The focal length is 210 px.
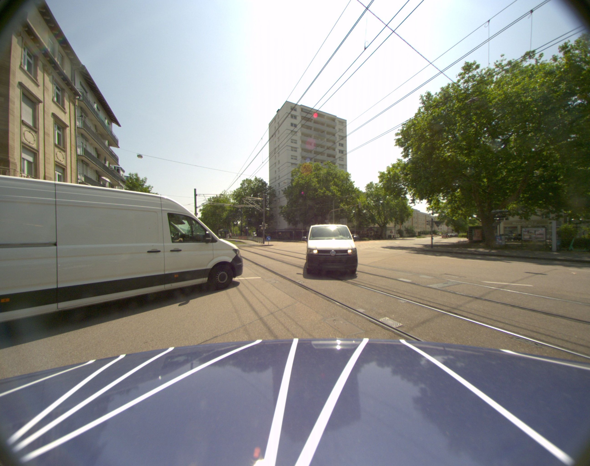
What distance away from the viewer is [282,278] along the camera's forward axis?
25.5 feet

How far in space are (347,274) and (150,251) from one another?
21.3ft

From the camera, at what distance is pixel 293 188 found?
61.9 metres

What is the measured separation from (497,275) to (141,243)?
11.5 m

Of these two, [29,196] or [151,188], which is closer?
[29,196]

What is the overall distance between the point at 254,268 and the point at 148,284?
18.8 ft

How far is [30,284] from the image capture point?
324 centimetres

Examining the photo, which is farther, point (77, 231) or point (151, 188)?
point (151, 188)

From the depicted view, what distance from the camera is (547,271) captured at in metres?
8.94

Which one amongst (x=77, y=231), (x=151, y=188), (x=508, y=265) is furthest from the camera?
(x=151, y=188)

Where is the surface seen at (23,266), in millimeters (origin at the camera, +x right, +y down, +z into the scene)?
(-4220, 476, 3204)

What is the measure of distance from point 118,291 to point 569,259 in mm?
21513

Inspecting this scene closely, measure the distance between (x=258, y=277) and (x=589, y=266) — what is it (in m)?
16.5

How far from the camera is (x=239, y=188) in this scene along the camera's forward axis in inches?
3032

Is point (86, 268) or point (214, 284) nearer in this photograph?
point (86, 268)

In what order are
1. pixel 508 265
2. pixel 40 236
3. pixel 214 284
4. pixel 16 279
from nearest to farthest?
1. pixel 16 279
2. pixel 40 236
3. pixel 214 284
4. pixel 508 265

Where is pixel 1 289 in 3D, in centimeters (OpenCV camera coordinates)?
(-433, 79, 304)

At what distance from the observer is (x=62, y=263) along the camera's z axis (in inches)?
138

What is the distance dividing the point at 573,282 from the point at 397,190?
20.2 metres

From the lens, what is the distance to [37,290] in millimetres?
3290

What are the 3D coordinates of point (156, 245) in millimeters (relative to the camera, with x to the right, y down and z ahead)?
(-3104, 231, 4602)

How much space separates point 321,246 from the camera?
7.84 metres

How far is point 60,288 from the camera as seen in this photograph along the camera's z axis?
11.4ft
